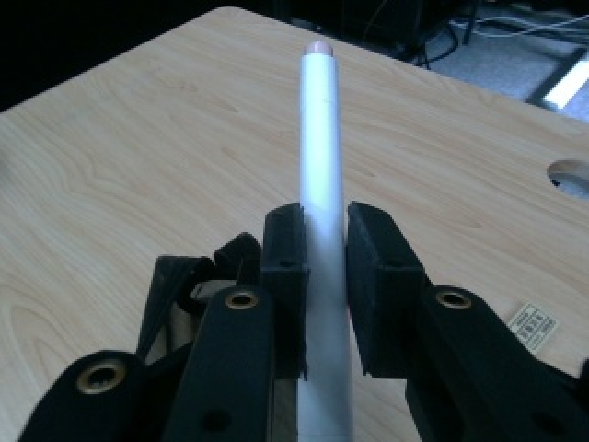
The stick at (324, 166) is at a depth of 11.2 centimetres.
Of point (564, 151) and point (284, 41), the one farther from the camera is point (284, 41).
Measured from the camera, point (262, 105) is 44.8 centimetres away.
In this image, the depth of point (459, 236) is roughly 31.7 centimetres.
Depth comparison of point (394, 297) and point (319, 144): the farther is point (319, 144).
